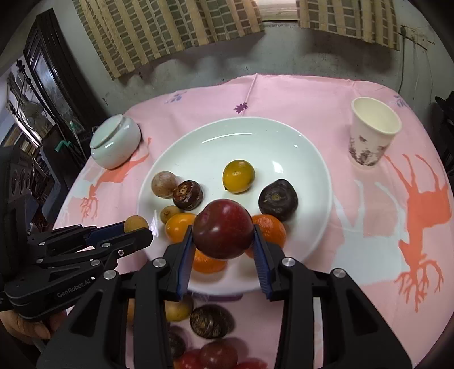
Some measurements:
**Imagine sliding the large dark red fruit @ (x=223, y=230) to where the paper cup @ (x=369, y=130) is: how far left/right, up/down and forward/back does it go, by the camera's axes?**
Right by 0.161 metres, up by 0.086 metres, forward by 0.043 metres.

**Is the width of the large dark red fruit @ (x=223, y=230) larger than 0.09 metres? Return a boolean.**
False

